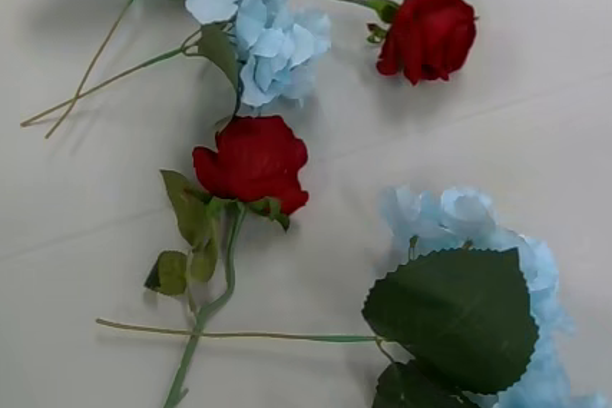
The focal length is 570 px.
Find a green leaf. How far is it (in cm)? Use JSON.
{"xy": [476, 319], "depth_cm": 28.3}
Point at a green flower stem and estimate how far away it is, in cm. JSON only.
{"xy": [177, 390], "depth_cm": 37.5}
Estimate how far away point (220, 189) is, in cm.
39.5
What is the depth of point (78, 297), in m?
0.416
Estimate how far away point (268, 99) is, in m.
0.399
